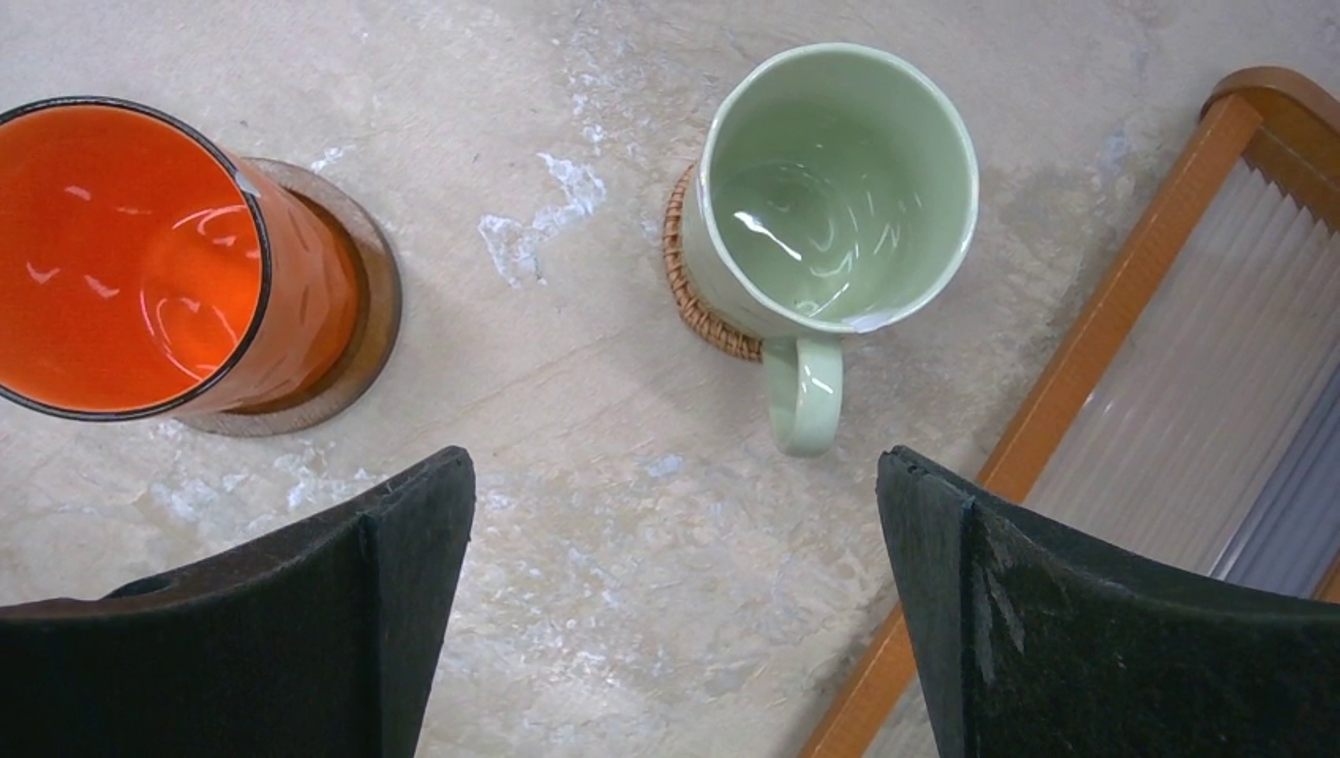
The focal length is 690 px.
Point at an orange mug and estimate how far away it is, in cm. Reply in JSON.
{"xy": [179, 277], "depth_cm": 25.6}
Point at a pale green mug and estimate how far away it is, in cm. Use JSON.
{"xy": [830, 204], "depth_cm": 28.9}
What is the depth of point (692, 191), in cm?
21.4
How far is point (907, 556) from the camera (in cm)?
13.1
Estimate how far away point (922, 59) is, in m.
0.31
